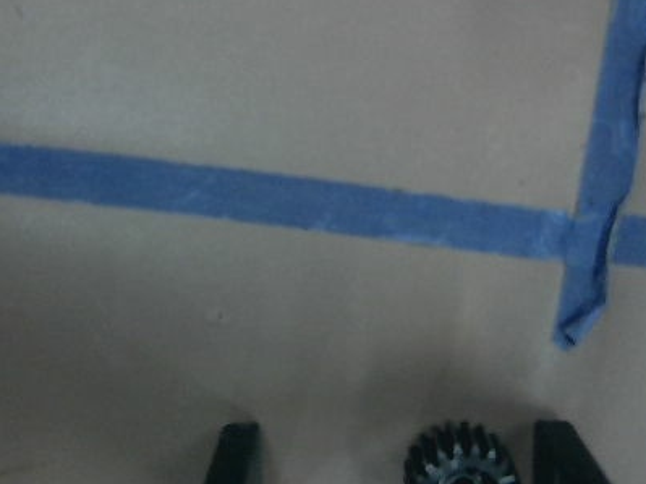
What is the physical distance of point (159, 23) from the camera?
0.450 feet

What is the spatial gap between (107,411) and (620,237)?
0.107 m

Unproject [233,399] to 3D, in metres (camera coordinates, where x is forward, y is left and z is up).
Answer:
(0.153, 0.018, -0.031)

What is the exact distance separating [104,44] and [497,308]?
0.297ft

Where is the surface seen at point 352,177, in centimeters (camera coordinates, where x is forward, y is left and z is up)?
(14.3, -0.6, 1.2)

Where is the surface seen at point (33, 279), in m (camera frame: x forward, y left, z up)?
(0.148, 0.056, -0.007)

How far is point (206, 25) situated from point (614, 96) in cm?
7.8

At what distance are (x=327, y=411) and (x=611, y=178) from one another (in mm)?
72

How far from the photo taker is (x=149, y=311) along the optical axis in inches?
5.86

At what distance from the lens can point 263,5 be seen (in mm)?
136

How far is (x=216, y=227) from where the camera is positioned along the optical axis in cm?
14.5

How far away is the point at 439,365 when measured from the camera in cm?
15.1

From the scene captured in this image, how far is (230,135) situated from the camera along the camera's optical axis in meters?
0.141

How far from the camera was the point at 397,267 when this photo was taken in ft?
0.481

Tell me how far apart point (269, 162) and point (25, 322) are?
0.058 metres

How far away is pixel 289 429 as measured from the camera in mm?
154

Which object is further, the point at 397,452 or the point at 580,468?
the point at 397,452

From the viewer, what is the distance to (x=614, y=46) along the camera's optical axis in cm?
13.7

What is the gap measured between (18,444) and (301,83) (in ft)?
0.302
